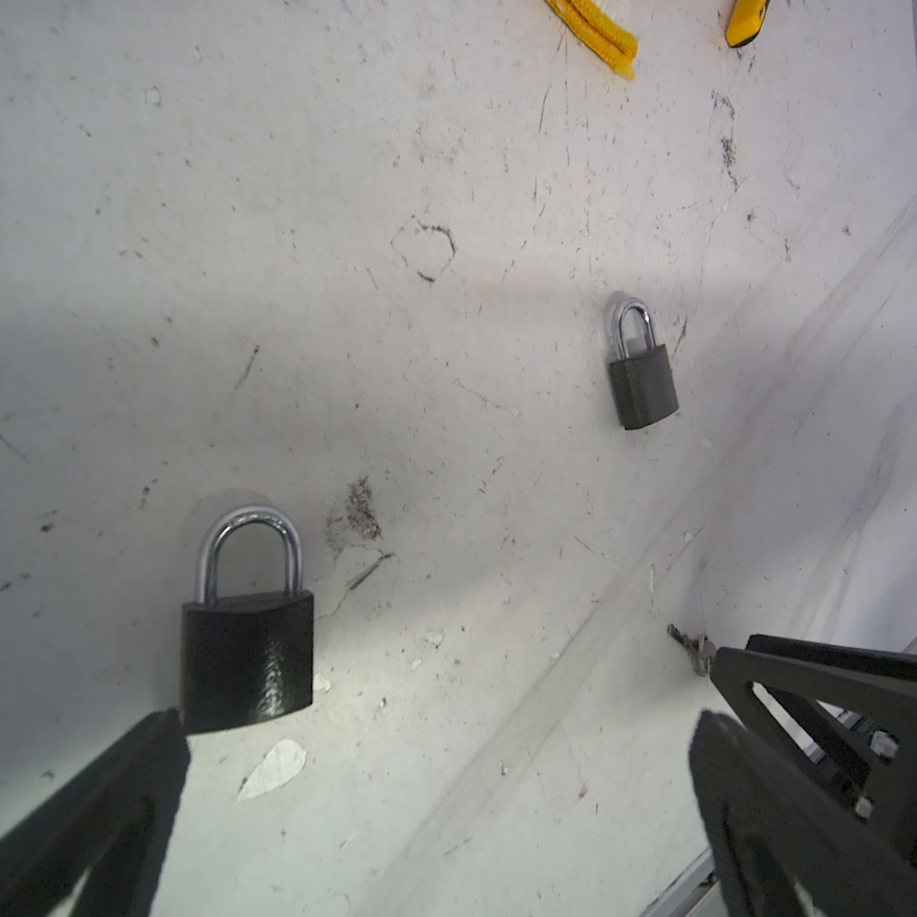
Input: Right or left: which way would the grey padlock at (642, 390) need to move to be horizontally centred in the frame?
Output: left
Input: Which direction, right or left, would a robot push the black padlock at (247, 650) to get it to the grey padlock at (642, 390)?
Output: right
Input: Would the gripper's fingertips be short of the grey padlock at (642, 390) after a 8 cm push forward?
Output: yep
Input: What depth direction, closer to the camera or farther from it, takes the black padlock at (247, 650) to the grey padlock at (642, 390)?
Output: farther
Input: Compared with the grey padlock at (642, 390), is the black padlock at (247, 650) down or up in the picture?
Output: down
